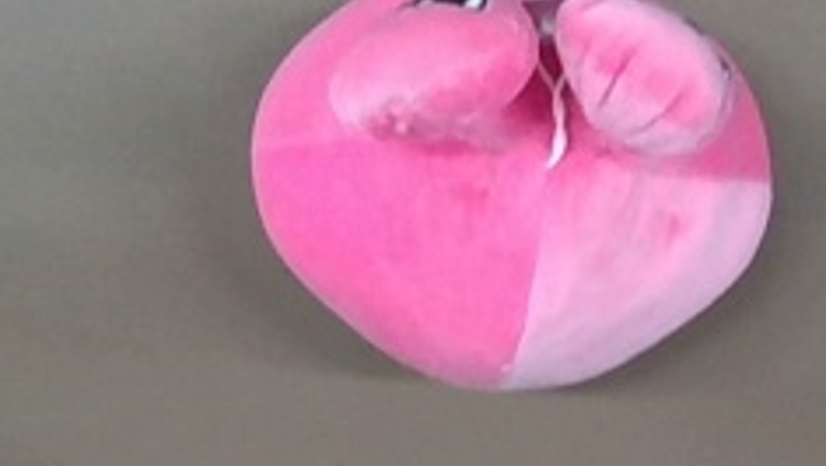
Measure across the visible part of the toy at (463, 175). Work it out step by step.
Real size ≈ 17.7 cm
Endpoints: (253, 175), (768, 175)
Size in the image = 768 − 253 = 515 px
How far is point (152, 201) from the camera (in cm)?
56.2
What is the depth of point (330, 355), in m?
0.571
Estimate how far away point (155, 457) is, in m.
0.581
